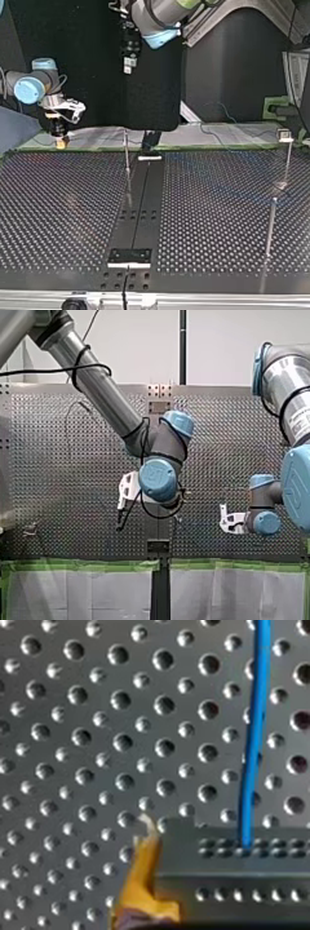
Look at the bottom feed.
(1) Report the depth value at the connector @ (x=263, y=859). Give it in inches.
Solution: 4.5 inches
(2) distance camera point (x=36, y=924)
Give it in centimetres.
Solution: 34.4 centimetres
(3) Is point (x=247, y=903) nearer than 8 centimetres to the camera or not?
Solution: no
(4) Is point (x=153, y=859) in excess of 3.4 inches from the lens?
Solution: yes
